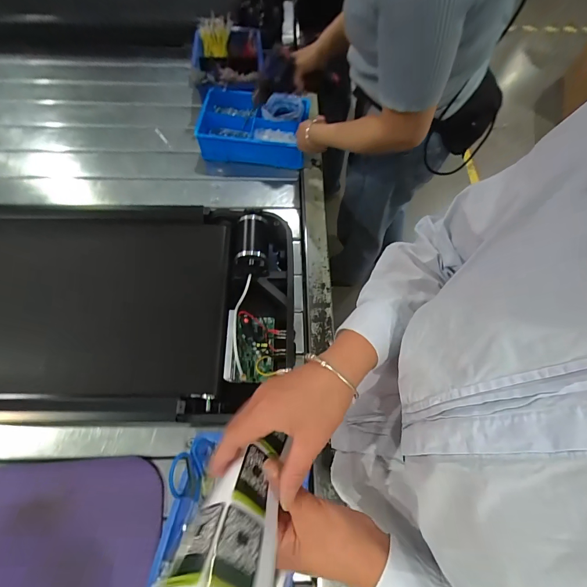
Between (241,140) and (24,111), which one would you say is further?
(24,111)

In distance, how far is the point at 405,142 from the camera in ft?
2.050

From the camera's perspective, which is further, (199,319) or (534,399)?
(199,319)

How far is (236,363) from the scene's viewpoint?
629 millimetres

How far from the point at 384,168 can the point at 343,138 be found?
0.531 feet

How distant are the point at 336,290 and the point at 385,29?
1131 millimetres

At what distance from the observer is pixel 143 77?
1.107 meters

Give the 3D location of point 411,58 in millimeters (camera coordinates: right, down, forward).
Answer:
(200, -399, 561)

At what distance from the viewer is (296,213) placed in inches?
35.42

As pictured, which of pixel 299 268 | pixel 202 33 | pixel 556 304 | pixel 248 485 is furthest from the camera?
pixel 202 33

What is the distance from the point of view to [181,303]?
75.7cm

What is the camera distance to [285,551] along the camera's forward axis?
272mm

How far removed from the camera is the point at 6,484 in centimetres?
62.2

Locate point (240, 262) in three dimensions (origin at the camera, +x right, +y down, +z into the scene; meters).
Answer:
(-0.117, -0.069, 0.732)

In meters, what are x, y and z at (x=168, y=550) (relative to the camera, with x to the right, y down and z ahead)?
(-0.199, 0.409, 0.524)

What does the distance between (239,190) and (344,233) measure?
420mm

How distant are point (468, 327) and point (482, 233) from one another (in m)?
0.106

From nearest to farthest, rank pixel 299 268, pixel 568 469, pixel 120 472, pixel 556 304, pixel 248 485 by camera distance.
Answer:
1. pixel 568 469
2. pixel 556 304
3. pixel 248 485
4. pixel 120 472
5. pixel 299 268

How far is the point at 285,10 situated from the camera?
48.75 inches

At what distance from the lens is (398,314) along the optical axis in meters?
0.336

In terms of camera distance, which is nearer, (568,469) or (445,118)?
(568,469)

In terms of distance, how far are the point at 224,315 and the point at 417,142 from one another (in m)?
0.531

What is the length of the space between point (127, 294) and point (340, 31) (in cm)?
75.4
